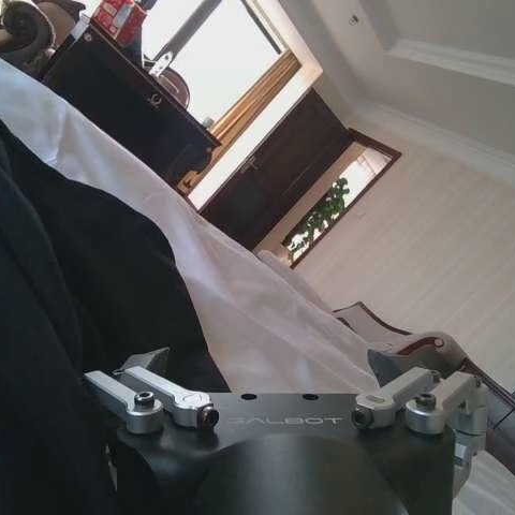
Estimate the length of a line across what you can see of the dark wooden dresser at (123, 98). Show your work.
Physical size ≈ 131.0 cm
Opposite edges: (60, 48), (206, 164)
Apparent size = √((206 - 60)² + (164 - 48)²) = 186 px
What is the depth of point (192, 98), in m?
4.73
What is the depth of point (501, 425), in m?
2.49
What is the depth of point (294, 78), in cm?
486.9
